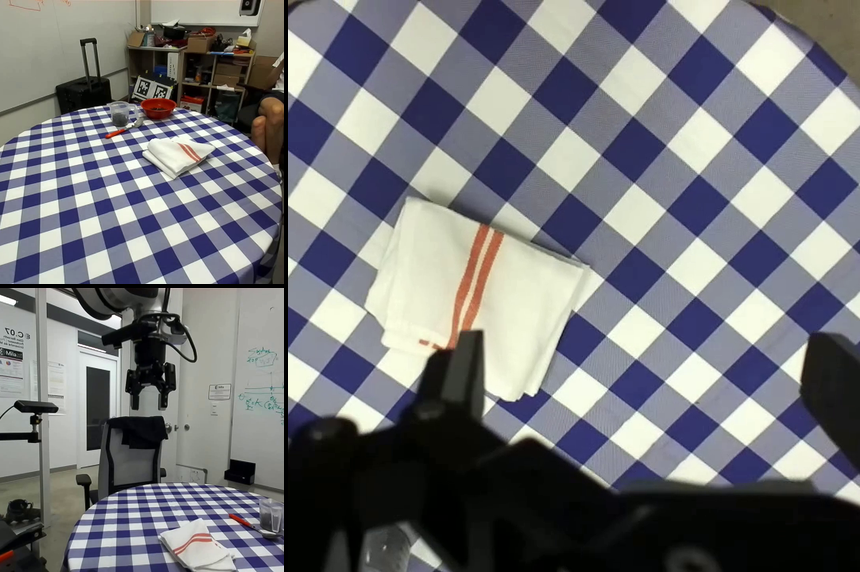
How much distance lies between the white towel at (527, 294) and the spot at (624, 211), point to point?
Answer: 12.4 centimeters
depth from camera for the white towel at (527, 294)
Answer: 57.3 centimeters
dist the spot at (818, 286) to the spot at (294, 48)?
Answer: 53.5 centimeters
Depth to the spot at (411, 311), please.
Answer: 57.3 centimeters
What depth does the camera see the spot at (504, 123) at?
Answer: 52.3 centimeters
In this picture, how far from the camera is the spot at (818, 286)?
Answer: 59.1 centimeters
